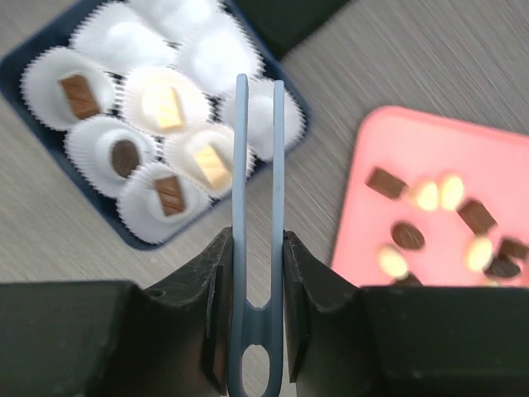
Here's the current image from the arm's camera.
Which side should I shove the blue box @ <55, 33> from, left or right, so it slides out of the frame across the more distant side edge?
Left
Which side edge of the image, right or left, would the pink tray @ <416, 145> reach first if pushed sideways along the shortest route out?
Right
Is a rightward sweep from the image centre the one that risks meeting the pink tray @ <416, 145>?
Yes
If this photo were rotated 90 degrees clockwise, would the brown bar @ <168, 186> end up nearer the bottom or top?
Top
